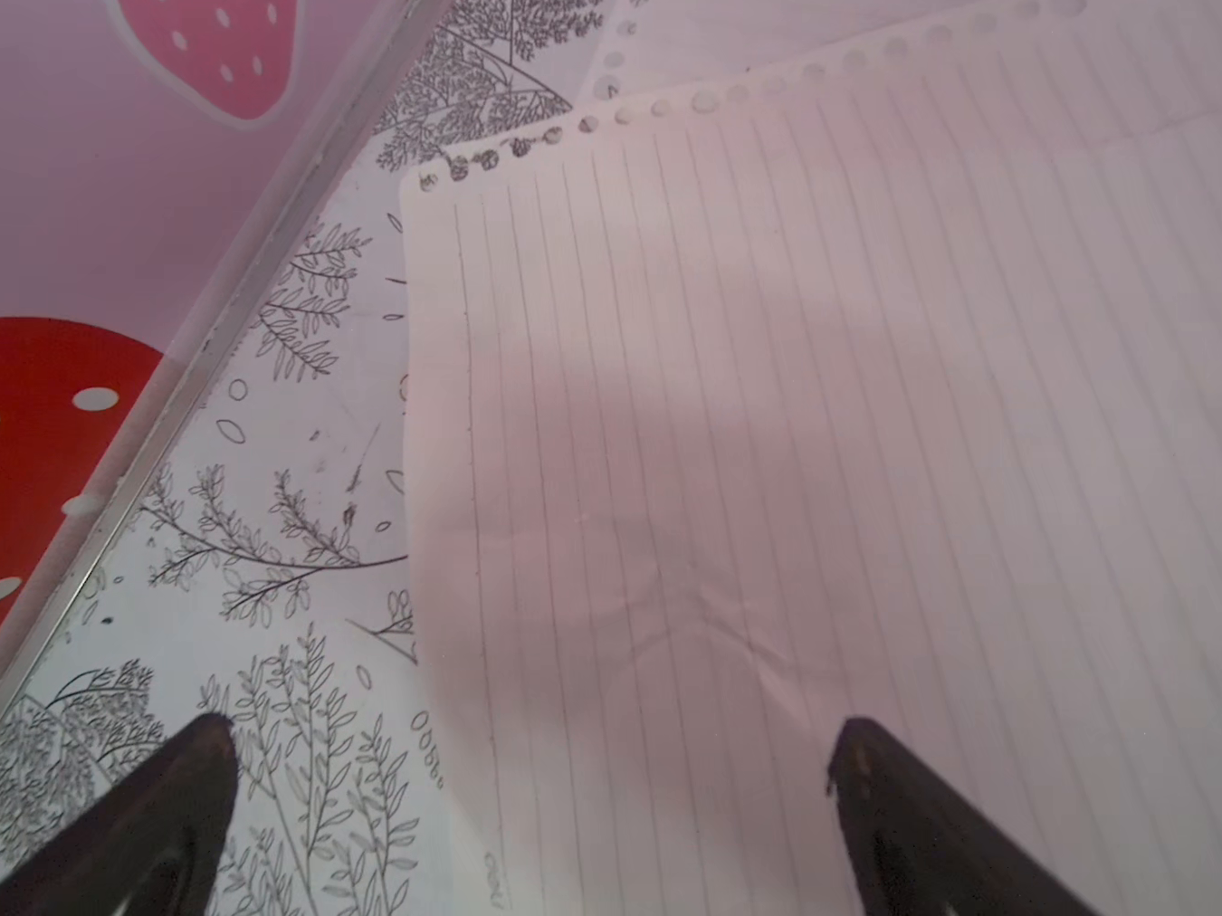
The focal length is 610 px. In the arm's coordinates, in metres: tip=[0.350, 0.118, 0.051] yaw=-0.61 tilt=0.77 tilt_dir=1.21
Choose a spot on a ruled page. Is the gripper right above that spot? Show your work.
Ruled page: at (922, 408)
Where the gripper would land: (590, 691)
Error right in the picture ≈ 0.071 m
Error up in the picture ≈ 0.053 m
Picture right, in the arm's axes = (cos(yaw), sin(yaw)) = (cos(-0.61), sin(-0.61)) = (0.820, -0.573)
Picture up, in the arm's axes = (-sin(yaw), cos(yaw)) = (0.573, 0.820)
Move = error right * picture right + error up * picture up = 0.071 * (0.820, -0.573) + 0.053 * (0.573, 0.820) = (0.089, 0.003) m
New position = tip + move = (0.350, 0.118) + (0.089, 0.003) = (0.439, 0.121) m
Length of the move = sqrt(0.089^2 + 0.003^2) = 0.089 m
Lined up (within 0.02 m)? 0.089 >= 0.02, so no
